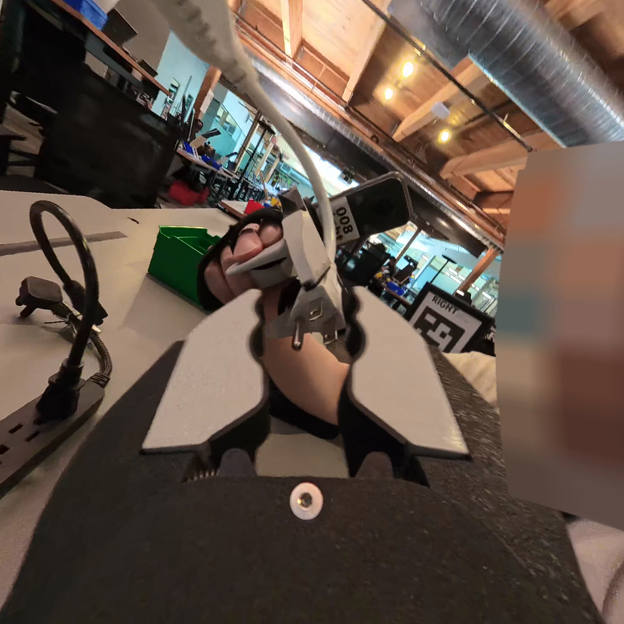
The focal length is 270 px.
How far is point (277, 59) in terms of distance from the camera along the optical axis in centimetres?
490.3

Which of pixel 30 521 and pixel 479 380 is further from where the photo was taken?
pixel 479 380

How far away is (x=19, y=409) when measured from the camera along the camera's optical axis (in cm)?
21.9

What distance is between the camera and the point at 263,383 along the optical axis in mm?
78

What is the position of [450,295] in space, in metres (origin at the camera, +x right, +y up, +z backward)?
(0.424, 0.052, -0.845)

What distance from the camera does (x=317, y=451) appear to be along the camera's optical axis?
41.2 centimetres

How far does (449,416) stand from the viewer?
7.0cm

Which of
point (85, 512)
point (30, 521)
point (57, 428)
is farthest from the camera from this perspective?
point (57, 428)

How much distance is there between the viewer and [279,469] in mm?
345

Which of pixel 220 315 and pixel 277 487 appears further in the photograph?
pixel 220 315

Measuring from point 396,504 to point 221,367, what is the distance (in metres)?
0.056

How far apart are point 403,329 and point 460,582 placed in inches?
2.70

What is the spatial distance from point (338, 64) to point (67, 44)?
4.277 meters

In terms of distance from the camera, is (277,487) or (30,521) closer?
(277,487)

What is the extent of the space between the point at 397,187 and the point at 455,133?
5509mm

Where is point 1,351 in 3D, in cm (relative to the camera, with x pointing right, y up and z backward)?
(-31.1, -4.0, -27.1)

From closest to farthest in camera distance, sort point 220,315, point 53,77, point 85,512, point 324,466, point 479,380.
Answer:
1. point 85,512
2. point 220,315
3. point 324,466
4. point 479,380
5. point 53,77

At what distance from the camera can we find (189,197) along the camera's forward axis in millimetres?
4291

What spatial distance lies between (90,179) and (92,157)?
0.100 m

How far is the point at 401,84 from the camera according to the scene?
4176 millimetres

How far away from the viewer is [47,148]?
120.2 centimetres

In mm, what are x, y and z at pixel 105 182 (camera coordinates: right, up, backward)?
(-1026, 642, -1339)

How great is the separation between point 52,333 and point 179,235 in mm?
357
